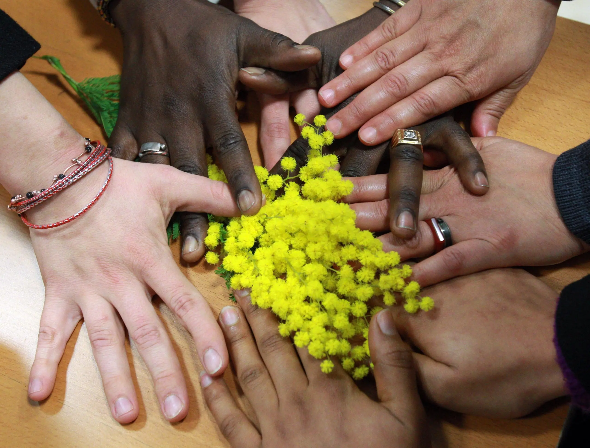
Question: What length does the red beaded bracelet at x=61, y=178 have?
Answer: around 6.6 cm

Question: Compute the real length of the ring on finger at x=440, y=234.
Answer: around 1.9 cm

